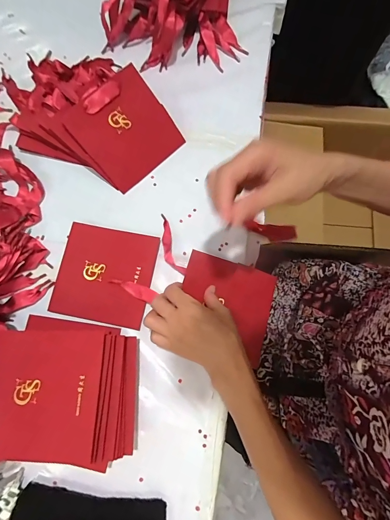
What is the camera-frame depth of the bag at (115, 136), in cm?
47.4
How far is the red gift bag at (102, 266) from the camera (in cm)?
45.1
